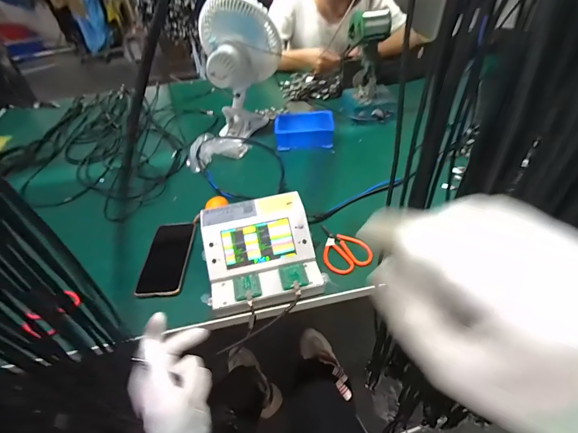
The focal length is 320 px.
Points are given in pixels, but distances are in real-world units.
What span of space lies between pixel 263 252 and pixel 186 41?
1.603 meters

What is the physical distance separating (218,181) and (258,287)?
1.269 ft

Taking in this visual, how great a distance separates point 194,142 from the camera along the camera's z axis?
0.869 m

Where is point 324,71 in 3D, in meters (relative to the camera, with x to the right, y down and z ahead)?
(0.116, -0.476, 1.064)

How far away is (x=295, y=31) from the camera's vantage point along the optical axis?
3.902ft

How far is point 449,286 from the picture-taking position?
5.38 inches

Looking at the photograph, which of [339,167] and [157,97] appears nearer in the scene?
[339,167]

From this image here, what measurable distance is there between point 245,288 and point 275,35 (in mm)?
621

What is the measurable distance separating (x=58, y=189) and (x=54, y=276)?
0.606 m

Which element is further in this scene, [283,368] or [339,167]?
[283,368]

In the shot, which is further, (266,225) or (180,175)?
(180,175)

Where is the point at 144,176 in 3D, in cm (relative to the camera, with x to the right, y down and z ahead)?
(-33.4, -9.1, 75.1)

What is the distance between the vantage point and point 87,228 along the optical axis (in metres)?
0.642

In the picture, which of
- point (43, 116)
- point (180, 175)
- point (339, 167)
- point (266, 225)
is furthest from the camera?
point (43, 116)

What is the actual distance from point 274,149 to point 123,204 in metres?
0.381

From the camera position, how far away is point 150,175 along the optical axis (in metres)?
0.761

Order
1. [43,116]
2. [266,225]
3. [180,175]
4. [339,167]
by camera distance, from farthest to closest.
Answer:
1. [43,116]
2. [339,167]
3. [180,175]
4. [266,225]

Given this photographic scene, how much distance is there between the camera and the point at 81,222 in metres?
0.661

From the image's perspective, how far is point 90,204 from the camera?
0.702 metres

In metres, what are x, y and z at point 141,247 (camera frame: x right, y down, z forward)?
(-0.301, 0.064, 0.664)

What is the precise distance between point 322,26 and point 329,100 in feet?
1.200

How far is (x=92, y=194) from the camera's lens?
0.736 m

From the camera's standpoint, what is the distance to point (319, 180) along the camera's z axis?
2.911 feet
